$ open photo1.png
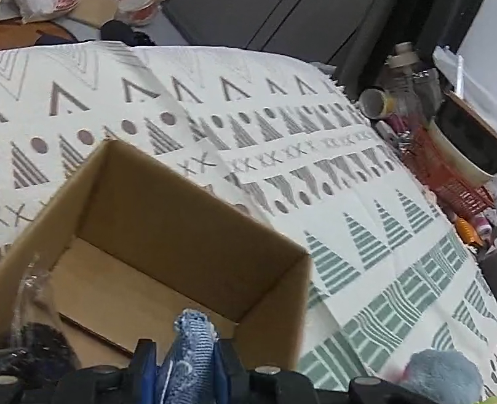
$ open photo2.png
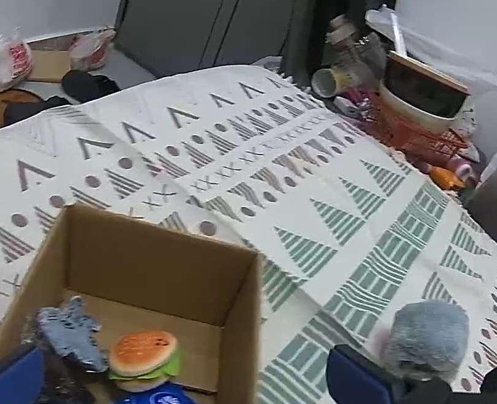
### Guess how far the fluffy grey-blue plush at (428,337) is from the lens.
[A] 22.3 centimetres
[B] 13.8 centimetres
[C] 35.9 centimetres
C

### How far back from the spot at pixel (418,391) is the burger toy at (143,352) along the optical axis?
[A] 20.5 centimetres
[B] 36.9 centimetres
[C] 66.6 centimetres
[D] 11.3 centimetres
A

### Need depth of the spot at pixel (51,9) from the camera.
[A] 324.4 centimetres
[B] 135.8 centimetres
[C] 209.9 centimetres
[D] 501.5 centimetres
B

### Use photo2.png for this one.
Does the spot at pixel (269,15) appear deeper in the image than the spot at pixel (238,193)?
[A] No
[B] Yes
B

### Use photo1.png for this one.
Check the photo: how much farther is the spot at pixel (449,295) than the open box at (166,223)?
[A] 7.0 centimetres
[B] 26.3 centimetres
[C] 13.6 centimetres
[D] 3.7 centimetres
B

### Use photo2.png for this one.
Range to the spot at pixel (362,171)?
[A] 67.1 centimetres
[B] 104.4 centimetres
A

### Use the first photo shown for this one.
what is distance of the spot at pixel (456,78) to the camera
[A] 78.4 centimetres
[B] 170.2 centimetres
A

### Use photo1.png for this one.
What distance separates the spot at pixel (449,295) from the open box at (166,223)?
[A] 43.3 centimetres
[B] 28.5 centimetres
A

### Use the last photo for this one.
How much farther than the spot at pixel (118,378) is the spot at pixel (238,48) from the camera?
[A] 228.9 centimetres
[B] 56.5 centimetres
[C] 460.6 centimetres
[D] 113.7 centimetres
D

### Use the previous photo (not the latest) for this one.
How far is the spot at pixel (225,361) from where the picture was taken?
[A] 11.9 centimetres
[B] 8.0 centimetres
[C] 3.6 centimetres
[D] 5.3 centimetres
A

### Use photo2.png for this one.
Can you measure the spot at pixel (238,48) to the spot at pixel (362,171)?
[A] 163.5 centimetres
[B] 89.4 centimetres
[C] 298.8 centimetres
B

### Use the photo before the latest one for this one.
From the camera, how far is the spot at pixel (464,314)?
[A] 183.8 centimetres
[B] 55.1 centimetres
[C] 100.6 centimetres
B

